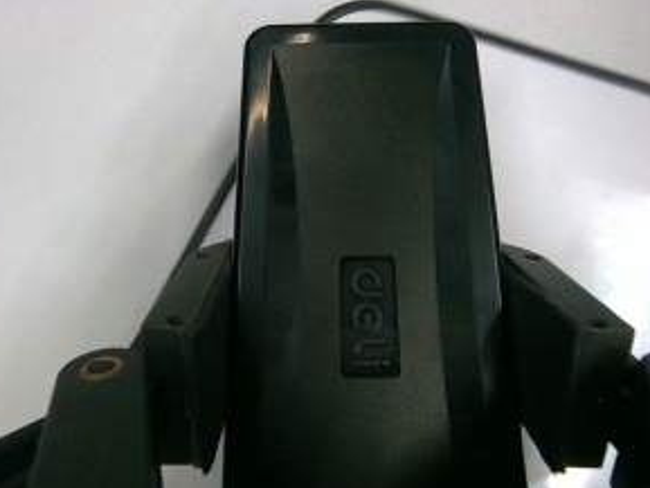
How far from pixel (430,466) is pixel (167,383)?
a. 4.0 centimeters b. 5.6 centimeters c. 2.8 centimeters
a
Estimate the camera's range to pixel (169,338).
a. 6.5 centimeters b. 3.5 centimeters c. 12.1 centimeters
a
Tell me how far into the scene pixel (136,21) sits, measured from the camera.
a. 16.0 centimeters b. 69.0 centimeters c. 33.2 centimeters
a
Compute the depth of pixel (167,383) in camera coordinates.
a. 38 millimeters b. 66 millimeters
b
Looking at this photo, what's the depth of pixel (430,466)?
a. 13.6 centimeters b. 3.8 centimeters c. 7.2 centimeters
c
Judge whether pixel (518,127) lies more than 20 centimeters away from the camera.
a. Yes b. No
b
